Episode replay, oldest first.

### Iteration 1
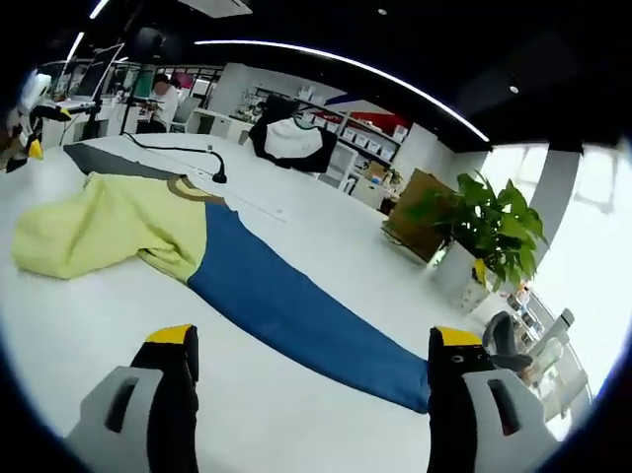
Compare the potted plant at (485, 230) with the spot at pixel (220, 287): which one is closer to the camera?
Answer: spot at pixel (220, 287)
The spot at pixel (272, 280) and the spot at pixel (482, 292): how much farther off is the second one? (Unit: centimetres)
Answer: 11.7
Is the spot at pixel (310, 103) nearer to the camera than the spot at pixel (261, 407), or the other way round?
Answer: spot at pixel (261, 407)
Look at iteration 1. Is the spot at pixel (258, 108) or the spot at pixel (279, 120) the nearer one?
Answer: spot at pixel (279, 120)

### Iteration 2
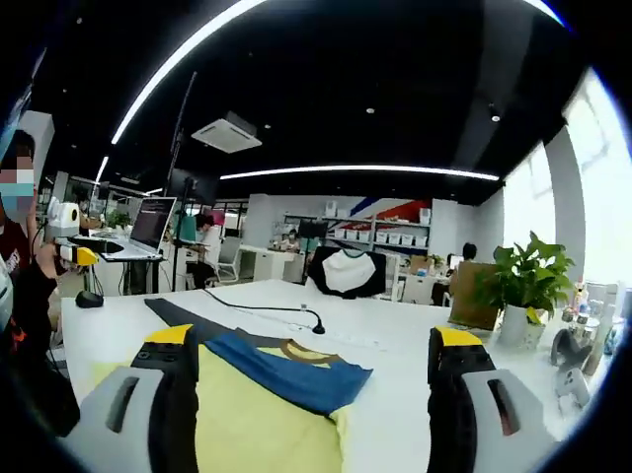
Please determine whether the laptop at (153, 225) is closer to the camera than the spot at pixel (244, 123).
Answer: Yes
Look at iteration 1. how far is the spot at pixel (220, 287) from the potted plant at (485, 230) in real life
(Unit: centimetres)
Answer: 54.0
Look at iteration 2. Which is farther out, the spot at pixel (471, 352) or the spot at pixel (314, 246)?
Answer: spot at pixel (314, 246)
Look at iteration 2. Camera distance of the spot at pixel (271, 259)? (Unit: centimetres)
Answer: 360.1
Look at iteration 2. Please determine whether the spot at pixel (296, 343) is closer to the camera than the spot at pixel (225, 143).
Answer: Yes
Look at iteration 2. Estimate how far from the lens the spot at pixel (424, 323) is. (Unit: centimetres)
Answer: 66.8
